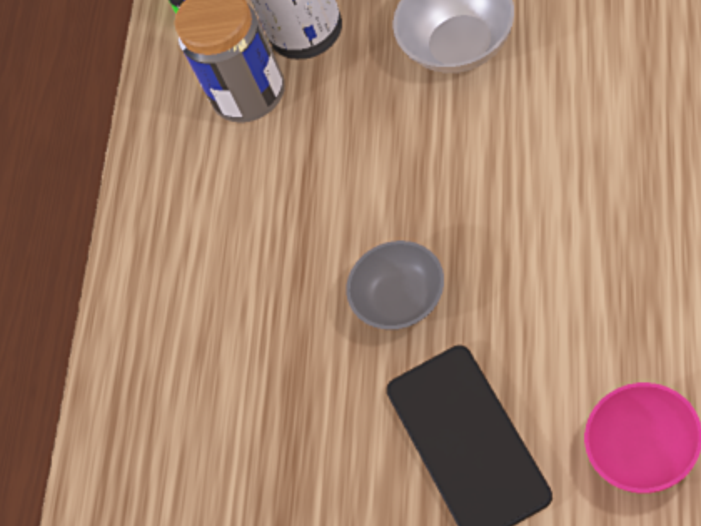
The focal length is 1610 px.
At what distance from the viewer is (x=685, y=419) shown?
1.136 m

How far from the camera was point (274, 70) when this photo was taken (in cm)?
134.4

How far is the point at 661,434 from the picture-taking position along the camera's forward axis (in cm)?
114.4

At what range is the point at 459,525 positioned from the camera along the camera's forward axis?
114.3cm

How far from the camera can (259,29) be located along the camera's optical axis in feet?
4.282

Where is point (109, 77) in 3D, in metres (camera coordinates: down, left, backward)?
(-0.299, 0.389, -2.606)

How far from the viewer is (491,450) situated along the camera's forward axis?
45.85 inches

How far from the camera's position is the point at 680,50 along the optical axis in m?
1.305

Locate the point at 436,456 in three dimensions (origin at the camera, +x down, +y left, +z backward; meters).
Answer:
(0.140, -0.062, -1.172)

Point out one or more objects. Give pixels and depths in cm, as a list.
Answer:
- bowl (394,284): 125.5 cm

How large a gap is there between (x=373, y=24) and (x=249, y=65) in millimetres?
140

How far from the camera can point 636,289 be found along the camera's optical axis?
47.60 inches

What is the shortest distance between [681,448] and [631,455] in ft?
0.117
